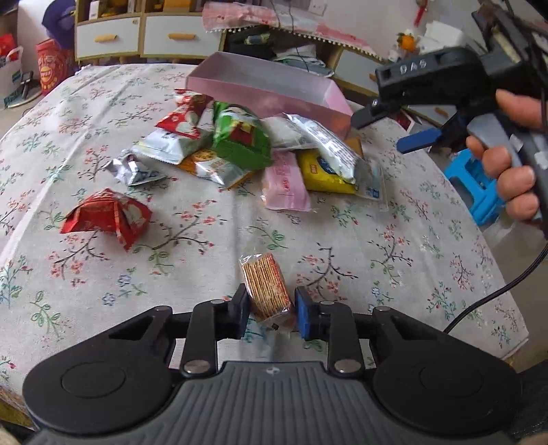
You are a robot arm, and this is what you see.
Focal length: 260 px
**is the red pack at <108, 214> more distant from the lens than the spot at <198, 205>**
no

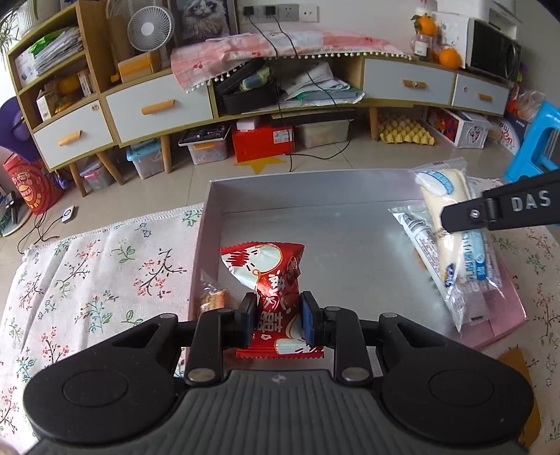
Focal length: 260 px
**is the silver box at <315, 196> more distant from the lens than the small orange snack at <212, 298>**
yes

